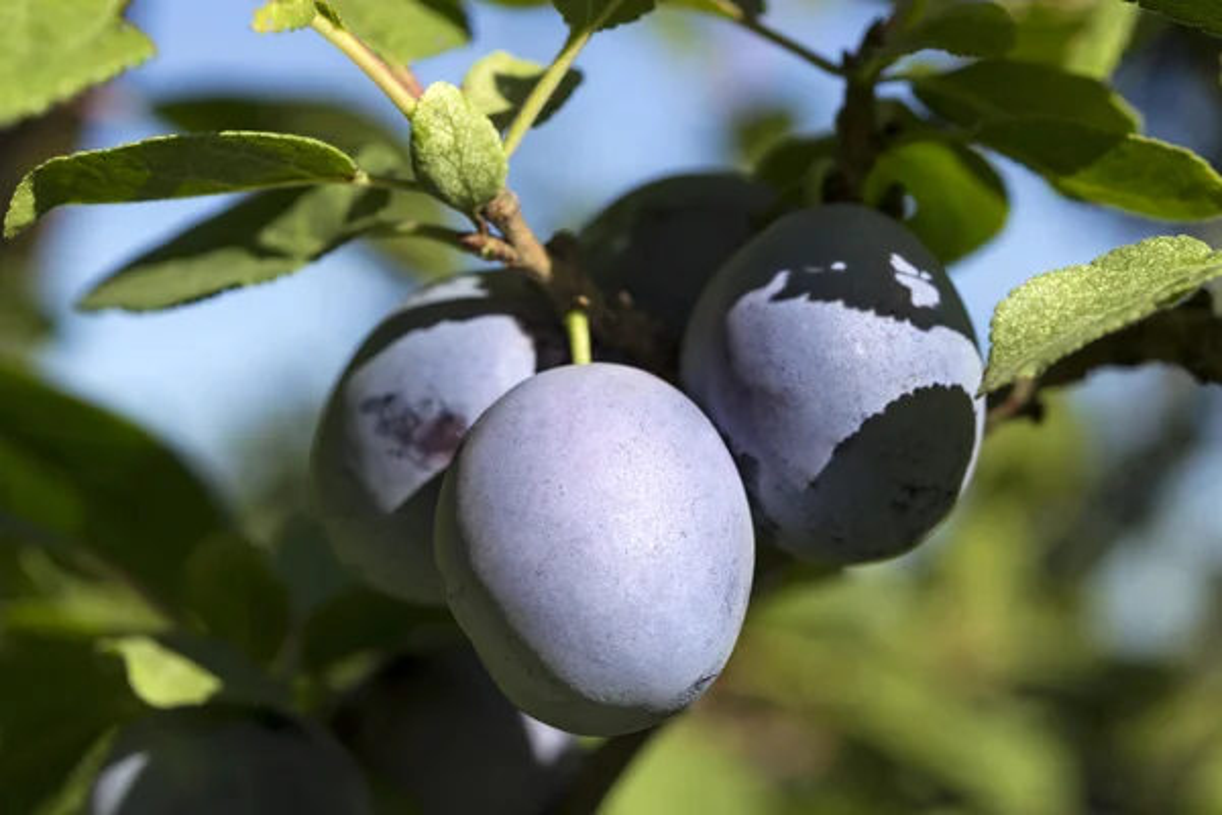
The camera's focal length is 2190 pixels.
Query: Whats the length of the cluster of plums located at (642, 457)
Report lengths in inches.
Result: 3 inches
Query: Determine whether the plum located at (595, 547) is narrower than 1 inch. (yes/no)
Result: no
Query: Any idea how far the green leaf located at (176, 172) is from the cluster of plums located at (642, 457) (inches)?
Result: 3 inches
